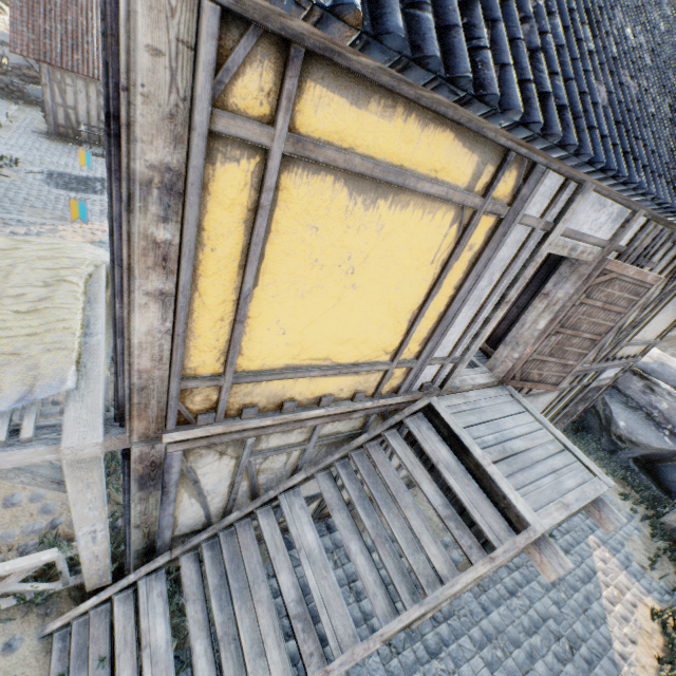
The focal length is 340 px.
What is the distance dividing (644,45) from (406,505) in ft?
18.1

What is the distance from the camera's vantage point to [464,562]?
13.3ft

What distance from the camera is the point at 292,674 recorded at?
309cm

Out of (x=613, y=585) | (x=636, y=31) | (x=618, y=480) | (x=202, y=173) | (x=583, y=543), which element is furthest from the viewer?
(x=618, y=480)

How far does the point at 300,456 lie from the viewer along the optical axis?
4.07m

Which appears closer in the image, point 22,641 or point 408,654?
point 22,641

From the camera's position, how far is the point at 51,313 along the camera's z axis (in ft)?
11.0

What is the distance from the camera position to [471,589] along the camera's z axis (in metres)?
5.71

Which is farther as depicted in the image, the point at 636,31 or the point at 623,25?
the point at 636,31

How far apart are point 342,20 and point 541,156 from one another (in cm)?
202

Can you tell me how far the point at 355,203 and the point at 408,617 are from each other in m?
3.60

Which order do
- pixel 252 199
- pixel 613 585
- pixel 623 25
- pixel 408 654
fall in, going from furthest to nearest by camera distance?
pixel 613 585 > pixel 408 654 > pixel 623 25 > pixel 252 199

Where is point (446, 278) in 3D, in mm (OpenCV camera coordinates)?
(1021, -563, 3188)

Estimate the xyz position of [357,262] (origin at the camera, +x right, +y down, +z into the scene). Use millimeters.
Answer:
(149, -577, 2584)

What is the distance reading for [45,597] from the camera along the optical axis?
3.96 m

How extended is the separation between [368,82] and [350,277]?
122 centimetres

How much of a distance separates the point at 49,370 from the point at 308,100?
294cm

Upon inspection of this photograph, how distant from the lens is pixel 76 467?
2789 mm

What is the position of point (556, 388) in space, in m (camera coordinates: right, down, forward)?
(3.66, 0.84, 5.67)

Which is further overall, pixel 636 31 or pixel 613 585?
pixel 613 585

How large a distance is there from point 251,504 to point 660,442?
11480 mm

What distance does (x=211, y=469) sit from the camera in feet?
11.2

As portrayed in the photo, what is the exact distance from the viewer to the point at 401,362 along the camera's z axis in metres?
3.74
